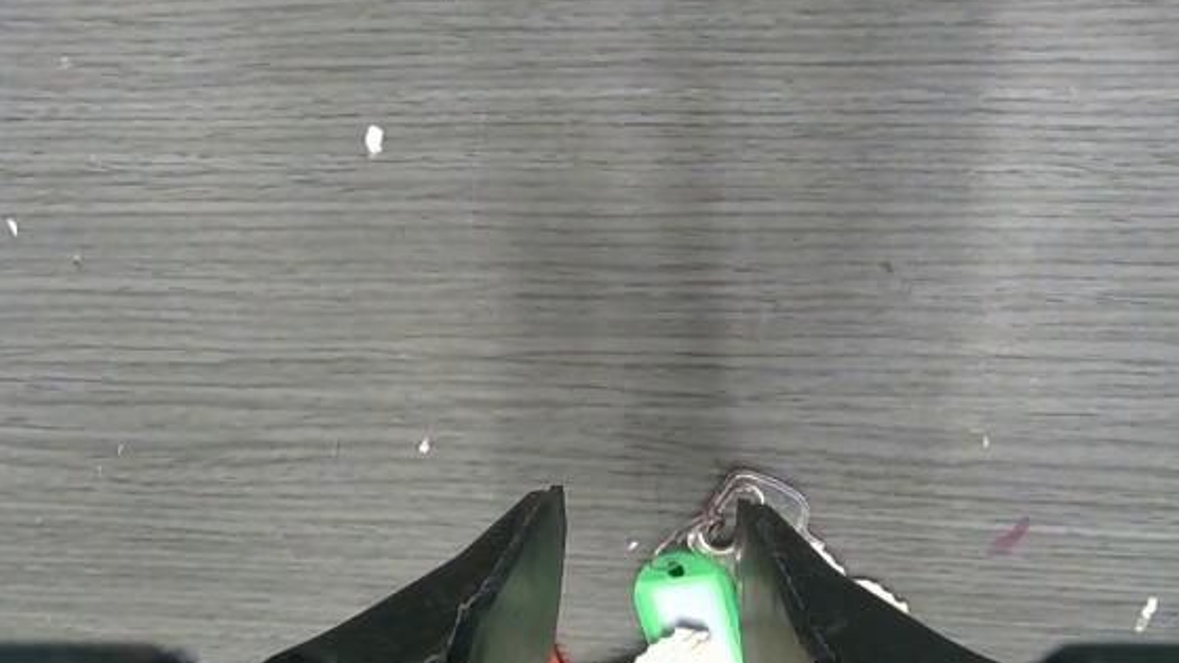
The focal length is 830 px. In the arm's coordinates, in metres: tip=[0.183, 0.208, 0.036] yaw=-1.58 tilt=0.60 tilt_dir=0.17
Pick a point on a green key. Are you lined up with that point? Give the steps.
Green key: at (684, 588)
Where the gripper would land if it went straight down: (662, 475)
Offset right in the picture ≈ 0.005 m
Offset up in the picture ≈ -0.025 m
Picture right, in the arm's axes = (cos(yaw), sin(yaw)) = (cos(-1.58), sin(-1.58)) = (-0.009, -1.000)
Picture up, in the arm's axes = (-sin(yaw), cos(yaw)) = (1.000, -0.009)
Move = offset right * picture right + offset up * picture up = 0.005 * (-0.009, -1.000) + (-0.025) * (1.000, -0.009) = (-0.025, -0.005) m
Goal = tip + move = (0.183, 0.208) + (-0.025, -0.005) = (0.158, 0.203) m
Length of the move = sqrt((-0.025)^2 + (-0.005)^2) = 0.025 m
Lined up (within 0.02 m)? 0.025 >= 0.02, so no
